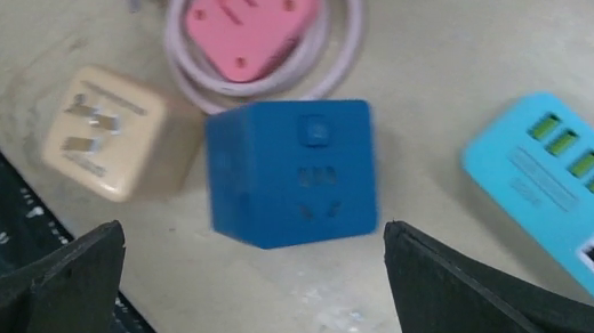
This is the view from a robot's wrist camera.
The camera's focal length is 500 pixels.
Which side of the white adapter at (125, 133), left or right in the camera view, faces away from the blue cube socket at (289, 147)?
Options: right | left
left
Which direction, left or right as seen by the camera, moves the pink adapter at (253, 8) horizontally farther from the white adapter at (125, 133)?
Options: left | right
right
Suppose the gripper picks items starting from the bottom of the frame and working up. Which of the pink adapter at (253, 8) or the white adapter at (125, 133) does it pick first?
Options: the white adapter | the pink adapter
the white adapter
